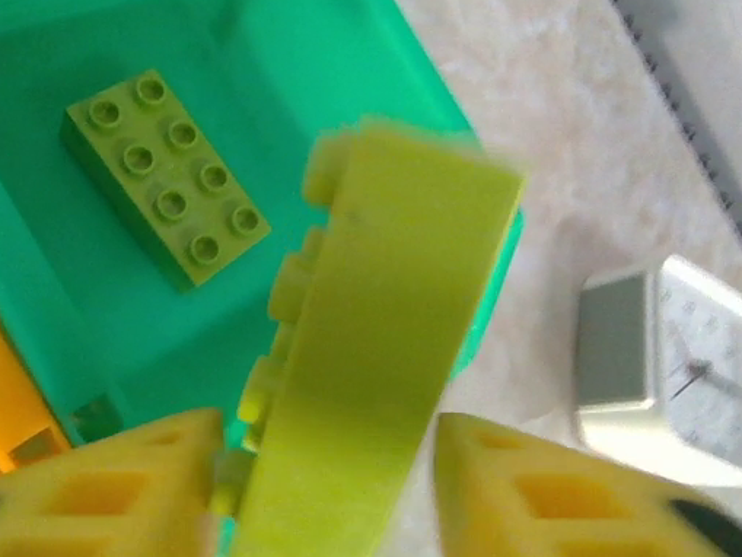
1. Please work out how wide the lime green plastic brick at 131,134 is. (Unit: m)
0.034m
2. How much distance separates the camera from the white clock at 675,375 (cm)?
24.0cm
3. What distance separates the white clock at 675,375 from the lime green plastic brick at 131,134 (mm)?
235mm
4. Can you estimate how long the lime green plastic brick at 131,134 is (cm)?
6.1cm
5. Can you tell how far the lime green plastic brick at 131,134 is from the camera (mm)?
167mm
